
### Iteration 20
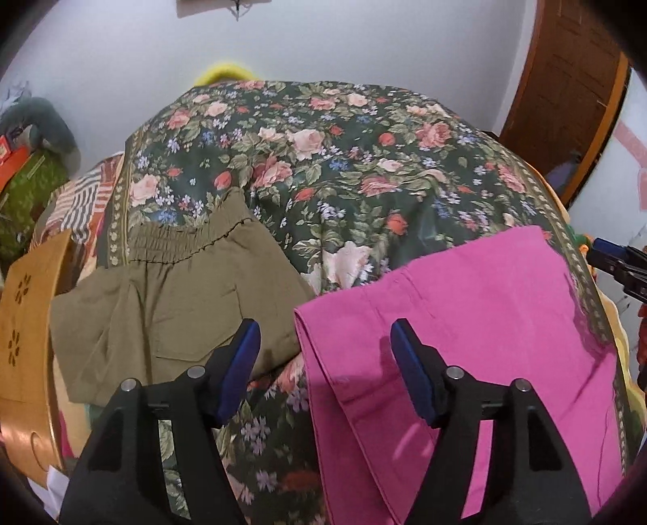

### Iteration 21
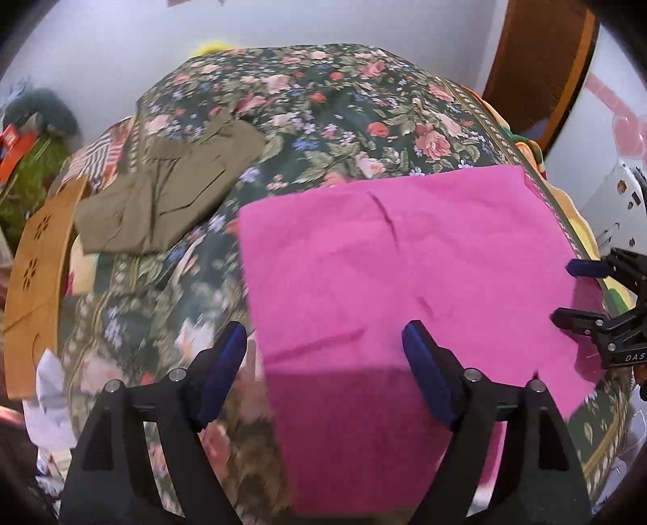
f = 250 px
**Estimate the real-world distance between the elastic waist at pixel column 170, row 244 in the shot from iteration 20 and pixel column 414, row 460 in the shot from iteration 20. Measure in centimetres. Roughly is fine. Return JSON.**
{"estimate_cm": 31}

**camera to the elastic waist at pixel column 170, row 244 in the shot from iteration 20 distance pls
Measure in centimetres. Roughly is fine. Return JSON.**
{"estimate_cm": 25}

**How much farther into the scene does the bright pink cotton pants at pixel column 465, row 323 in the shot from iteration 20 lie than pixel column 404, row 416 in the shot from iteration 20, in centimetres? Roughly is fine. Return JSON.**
{"estimate_cm": 3}

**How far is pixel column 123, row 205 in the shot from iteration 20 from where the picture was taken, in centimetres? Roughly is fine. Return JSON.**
{"estimate_cm": 27}

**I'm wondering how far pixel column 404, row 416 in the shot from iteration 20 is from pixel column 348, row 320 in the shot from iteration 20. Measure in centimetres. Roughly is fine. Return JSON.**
{"estimate_cm": 7}

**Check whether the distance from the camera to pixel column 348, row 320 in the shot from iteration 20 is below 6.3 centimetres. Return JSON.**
{"estimate": false}

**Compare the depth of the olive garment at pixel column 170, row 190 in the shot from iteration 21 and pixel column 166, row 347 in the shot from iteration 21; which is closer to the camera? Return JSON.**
{"estimate": "pixel column 166, row 347 in the shot from iteration 21"}

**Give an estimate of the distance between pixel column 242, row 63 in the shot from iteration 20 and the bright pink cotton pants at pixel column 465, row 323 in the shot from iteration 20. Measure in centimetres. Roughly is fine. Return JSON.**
{"estimate_cm": 126}

